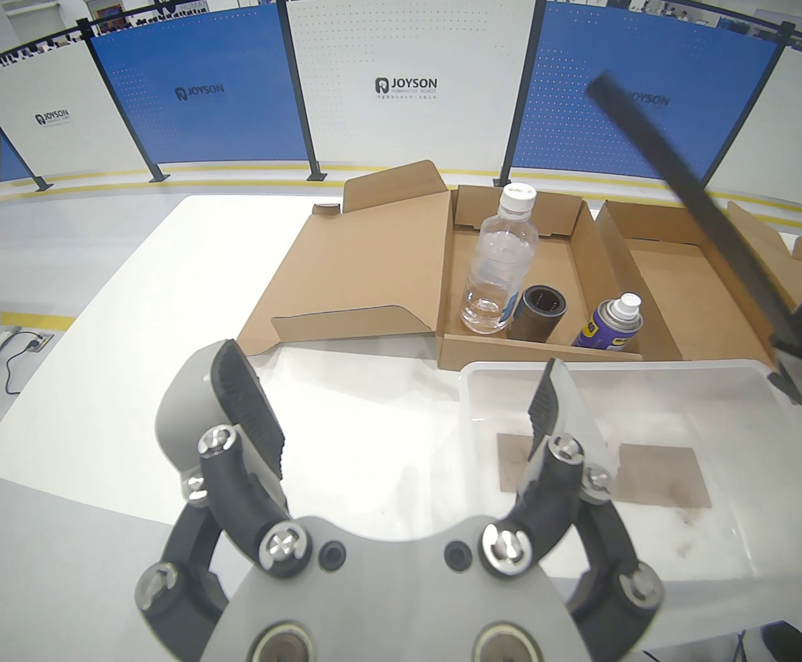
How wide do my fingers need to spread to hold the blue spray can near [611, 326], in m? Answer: approximately 0.045 metres
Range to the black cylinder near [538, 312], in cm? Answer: approximately 32.9 centimetres
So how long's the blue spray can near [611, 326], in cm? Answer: approximately 6.4 centimetres
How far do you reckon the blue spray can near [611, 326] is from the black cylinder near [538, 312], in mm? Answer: approximately 70 millimetres
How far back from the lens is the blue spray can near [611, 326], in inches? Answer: approximately 11.4 inches
